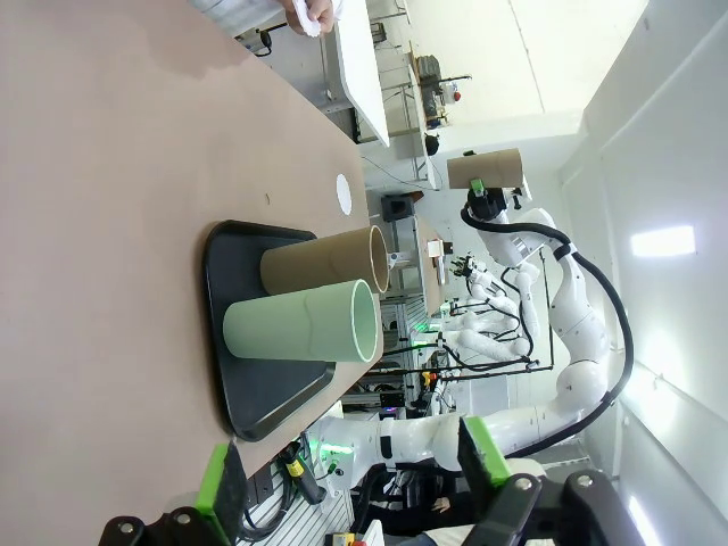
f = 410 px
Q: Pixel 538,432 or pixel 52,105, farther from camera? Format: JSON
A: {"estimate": "pixel 538,432"}
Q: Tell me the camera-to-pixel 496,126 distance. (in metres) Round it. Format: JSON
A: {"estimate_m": 4.19}
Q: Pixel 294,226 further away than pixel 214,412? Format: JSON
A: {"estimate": true}
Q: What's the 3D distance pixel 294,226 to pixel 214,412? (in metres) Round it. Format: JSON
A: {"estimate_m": 0.36}
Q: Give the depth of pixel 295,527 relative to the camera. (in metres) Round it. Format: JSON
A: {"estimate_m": 0.83}
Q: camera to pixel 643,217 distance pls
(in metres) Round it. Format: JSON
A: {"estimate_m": 2.79}
